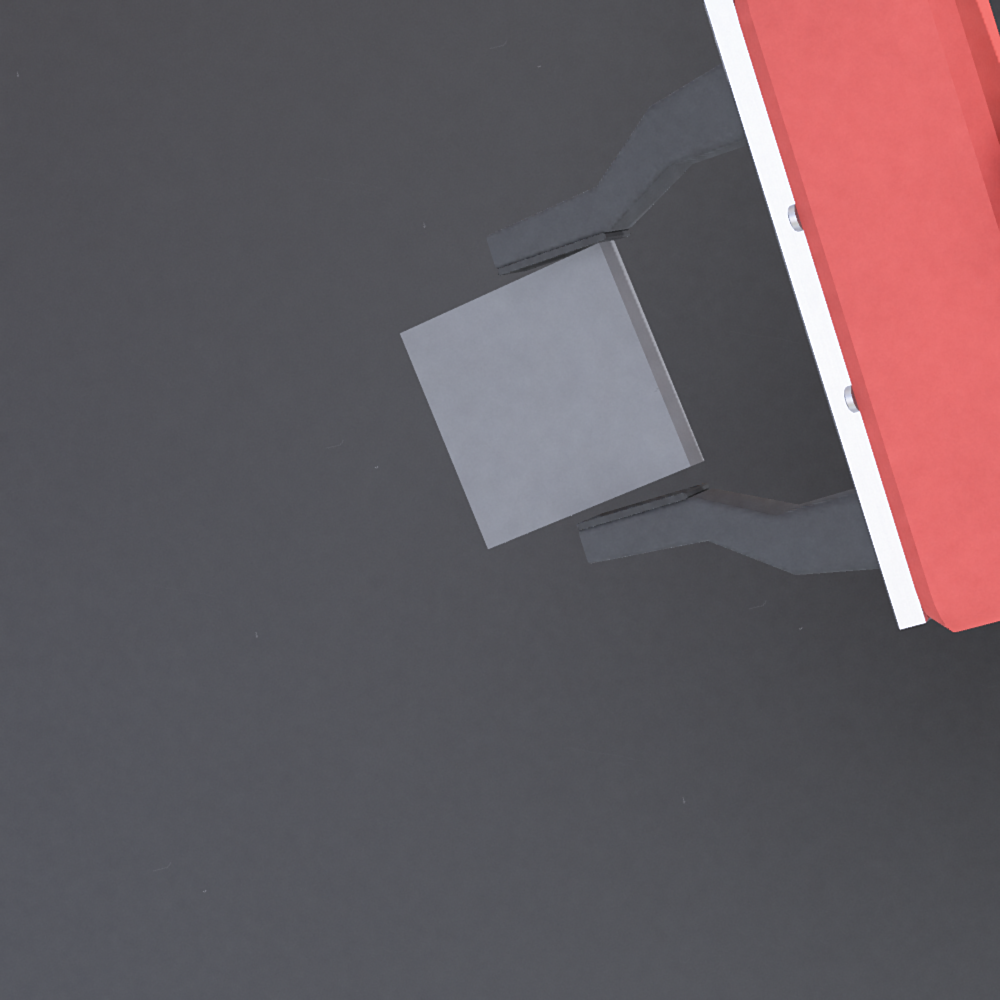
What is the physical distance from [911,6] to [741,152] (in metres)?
1.072

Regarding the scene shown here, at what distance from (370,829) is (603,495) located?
3.175 ft

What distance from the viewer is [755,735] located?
1479 mm

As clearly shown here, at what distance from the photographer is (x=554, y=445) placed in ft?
1.733

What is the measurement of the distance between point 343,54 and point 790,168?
109.1 centimetres

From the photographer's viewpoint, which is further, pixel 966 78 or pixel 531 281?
pixel 531 281

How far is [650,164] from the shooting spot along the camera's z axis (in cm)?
50.8

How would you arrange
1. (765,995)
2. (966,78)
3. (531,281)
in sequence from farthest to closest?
(765,995)
(531,281)
(966,78)

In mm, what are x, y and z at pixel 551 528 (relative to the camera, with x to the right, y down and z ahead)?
(28, 16, 1503)

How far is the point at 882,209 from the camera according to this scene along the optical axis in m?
0.484

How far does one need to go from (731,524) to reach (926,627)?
0.996m

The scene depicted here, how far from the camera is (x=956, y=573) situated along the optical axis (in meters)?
0.488

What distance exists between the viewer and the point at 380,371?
1521 millimetres

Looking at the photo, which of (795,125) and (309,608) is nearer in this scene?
(795,125)

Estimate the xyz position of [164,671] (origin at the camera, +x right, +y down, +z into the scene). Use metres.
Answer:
(-0.182, 0.093, 1.491)

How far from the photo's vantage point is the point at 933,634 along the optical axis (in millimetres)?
1488

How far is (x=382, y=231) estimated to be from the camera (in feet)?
5.039

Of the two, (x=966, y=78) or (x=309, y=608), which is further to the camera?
(x=309, y=608)

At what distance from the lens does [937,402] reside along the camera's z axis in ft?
1.590

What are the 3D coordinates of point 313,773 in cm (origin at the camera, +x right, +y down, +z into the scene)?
(-10.0, 14.7, 147.9)

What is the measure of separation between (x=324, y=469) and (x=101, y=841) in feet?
0.768

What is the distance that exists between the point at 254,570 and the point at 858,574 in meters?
0.328

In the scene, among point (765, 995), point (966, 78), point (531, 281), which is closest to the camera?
point (966, 78)
